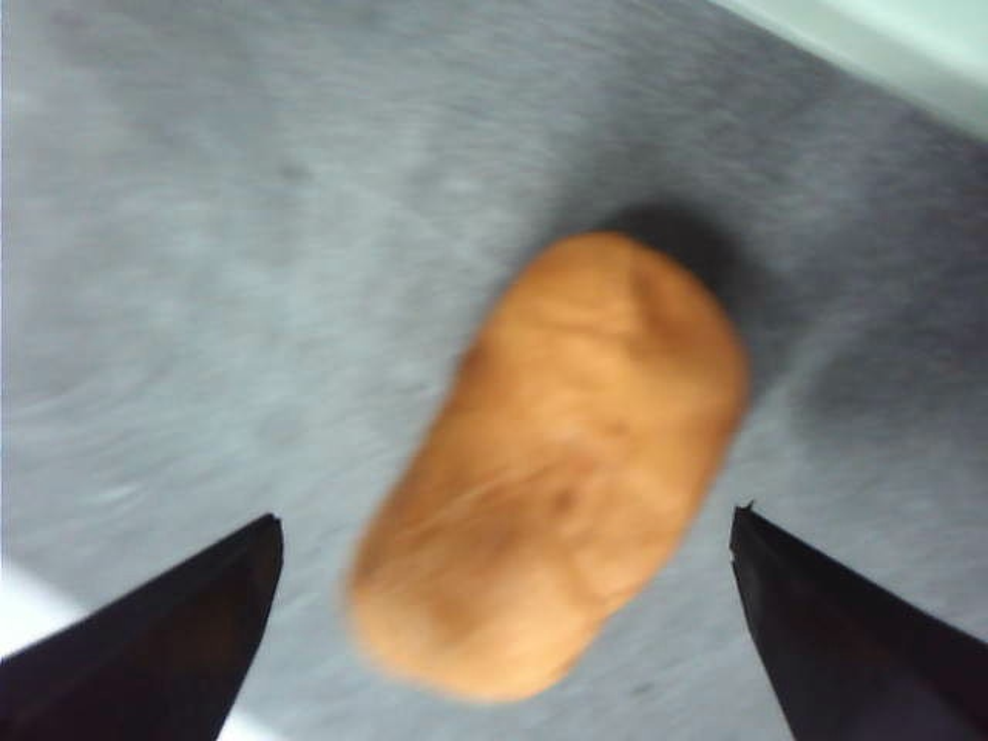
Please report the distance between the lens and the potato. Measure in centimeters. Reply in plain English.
Roughly 11.7 centimeters.
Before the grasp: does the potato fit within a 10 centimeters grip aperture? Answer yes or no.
yes
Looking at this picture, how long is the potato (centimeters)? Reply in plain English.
It comes to about 8.7 centimeters.
